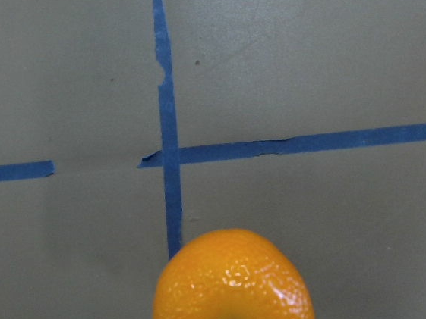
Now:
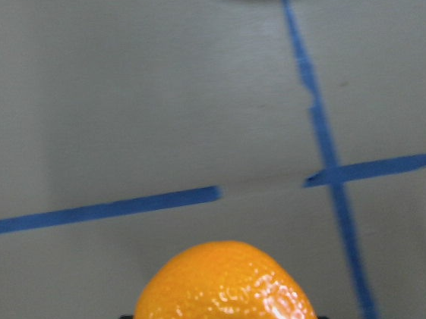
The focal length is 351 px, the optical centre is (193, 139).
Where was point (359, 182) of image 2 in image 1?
[194, 166]
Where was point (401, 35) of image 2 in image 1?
[263, 18]
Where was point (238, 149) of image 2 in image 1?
[80, 121]
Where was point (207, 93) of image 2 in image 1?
[59, 60]
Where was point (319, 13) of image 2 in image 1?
out of view
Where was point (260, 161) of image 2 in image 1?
[100, 136]
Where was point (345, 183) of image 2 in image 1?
[179, 166]
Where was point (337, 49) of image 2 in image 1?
[197, 27]
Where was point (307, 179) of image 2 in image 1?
[143, 160]
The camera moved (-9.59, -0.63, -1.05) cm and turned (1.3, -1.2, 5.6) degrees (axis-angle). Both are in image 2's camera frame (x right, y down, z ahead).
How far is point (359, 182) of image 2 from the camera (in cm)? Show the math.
Same point in image 1: (194, 166)
Lens distortion: small
With the camera's turn undone = (194, 166) rotated by (-1.3, 1.2, -5.6) degrees = (204, 173)
Parallax in x = 204 − 359 = -155 px
Pixels from centre = 204 − 193 = 11 px
Depth = (focal length × move right − pixels from centre × move ahead) / parallax = (351 × (-9.59) − 11 × (-1.05)) / (-155) = (-3366.09 − (-11.55)) / (-155) = -3354.54 / (-155) = 21.6 cm
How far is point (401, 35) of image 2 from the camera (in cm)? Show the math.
Same point in image 1: (263, 18)
Lens distortion: small
With the camera's turn undone = (263, 18) rotated by (-1.3, 1.2, -5.6) degrees = (258, 20)
Parallax in x = 258 − 401 = -143 px
Pixels from centre = 258 − 193 = 65 px
Depth = (focal length × move right − pixels from centre × move ahead) / parallax = (351 × (-9.59) − 65 × (-1.05)) / (-143) = (-3366.09 − (-68.25)) / (-143) = -3297.84 / (-143) = 23.1 cm
